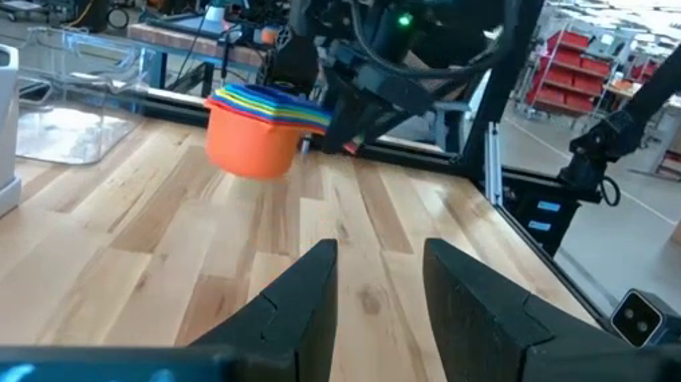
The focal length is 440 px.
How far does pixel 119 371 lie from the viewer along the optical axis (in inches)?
1.39

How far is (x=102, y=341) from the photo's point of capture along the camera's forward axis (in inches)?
11.44

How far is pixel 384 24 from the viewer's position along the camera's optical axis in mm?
352

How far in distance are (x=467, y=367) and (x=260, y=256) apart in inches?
14.17

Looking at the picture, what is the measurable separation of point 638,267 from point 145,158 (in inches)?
125.54

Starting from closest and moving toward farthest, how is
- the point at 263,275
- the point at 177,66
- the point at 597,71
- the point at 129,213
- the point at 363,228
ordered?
the point at 263,275
the point at 129,213
the point at 363,228
the point at 177,66
the point at 597,71

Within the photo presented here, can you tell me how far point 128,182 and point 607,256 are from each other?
3.131 m

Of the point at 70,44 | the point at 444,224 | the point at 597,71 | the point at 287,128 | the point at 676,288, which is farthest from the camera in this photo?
the point at 597,71

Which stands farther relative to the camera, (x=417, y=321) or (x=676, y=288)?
(x=676, y=288)

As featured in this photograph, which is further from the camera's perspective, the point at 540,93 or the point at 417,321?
the point at 540,93

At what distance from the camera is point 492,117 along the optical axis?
0.761 meters

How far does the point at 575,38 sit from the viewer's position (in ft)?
14.482

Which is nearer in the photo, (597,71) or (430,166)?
(430,166)

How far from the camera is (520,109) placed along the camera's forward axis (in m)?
4.695

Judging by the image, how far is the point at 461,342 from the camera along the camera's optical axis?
8.1cm

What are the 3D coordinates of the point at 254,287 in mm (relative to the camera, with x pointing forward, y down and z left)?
(377, 83, 75)

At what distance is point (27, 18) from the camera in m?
3.959

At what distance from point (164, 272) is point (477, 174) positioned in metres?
0.599

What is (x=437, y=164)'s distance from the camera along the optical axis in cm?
79.6

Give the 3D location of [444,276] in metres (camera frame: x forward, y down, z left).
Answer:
(0.088, 0.017, -0.021)

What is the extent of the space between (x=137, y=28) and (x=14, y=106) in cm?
158.2

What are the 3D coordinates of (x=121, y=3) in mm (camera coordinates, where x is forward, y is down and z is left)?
(3832, -1670, 1949)

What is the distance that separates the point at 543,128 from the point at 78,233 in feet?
15.391
